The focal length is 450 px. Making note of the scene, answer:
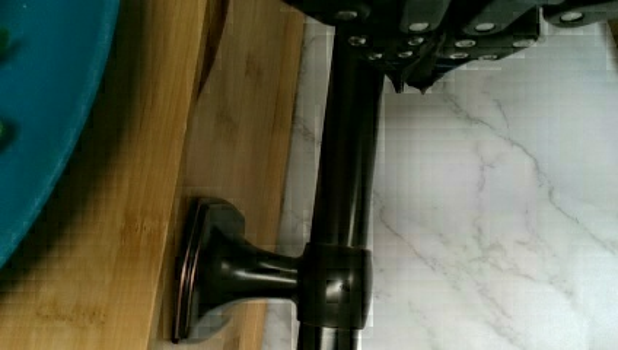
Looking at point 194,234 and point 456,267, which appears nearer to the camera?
point 194,234

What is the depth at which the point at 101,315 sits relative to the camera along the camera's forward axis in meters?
0.114

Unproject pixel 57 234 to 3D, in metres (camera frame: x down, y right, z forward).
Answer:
(0.017, -0.068, 0.119)

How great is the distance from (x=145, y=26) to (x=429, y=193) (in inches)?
6.22

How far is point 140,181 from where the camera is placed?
0.389 feet

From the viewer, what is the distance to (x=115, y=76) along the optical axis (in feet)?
0.410

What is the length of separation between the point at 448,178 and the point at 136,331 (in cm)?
16.8

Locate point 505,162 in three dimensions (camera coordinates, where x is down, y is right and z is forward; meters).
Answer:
(-0.004, 0.095, 0.227)

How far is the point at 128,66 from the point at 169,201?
41 mm

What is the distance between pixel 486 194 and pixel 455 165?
2.1 cm

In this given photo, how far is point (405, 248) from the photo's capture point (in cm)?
22.9

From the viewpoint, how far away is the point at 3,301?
0.118m

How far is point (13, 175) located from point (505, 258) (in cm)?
20.4

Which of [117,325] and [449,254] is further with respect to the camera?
[449,254]

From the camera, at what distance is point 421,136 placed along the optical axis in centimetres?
23.6

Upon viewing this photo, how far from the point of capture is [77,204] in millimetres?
120

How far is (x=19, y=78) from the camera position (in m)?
0.120

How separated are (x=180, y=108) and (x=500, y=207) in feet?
0.553

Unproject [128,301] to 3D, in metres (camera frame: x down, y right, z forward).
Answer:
(0.033, -0.047, 0.113)

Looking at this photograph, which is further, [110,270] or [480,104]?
[480,104]

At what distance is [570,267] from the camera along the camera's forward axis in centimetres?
21.6
